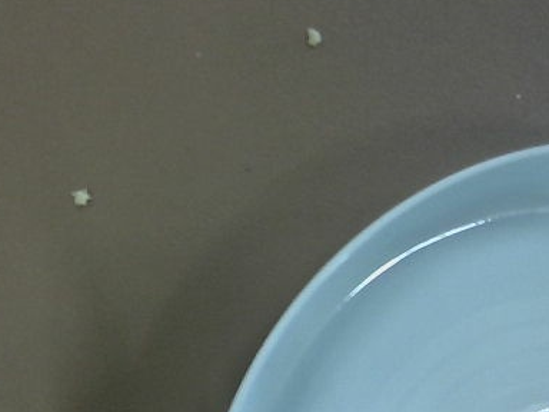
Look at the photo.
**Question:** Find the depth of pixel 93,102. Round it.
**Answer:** 15 cm

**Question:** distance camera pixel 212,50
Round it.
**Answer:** 16 cm

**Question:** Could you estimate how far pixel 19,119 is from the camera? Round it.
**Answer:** 15 cm

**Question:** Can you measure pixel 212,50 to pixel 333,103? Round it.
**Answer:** 3 cm

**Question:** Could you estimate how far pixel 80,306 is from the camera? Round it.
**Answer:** 15 cm

